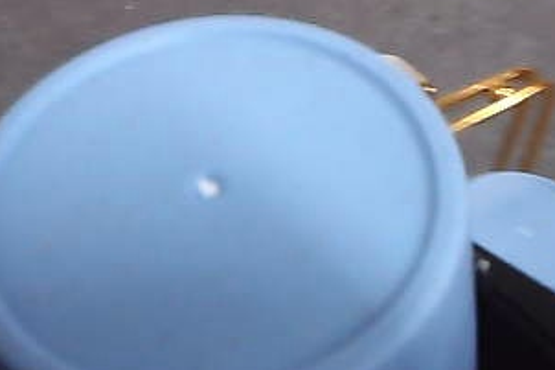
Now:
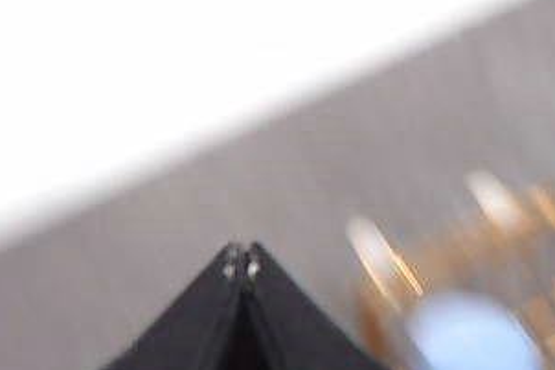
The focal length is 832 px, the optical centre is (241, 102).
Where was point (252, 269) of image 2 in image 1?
on the gripper
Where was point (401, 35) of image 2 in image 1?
out of view
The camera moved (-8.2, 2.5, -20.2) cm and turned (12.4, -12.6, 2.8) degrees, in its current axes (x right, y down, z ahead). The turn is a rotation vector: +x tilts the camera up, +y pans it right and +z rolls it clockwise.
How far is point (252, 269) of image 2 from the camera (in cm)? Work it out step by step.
Same point in image 1: it moves with the camera, so can't triangulate
Estimated depth ≈ 11.7 cm
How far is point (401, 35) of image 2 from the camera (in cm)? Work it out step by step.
Same point in image 1: out of view, so can't triangulate
Estimated depth ≈ 96.8 cm
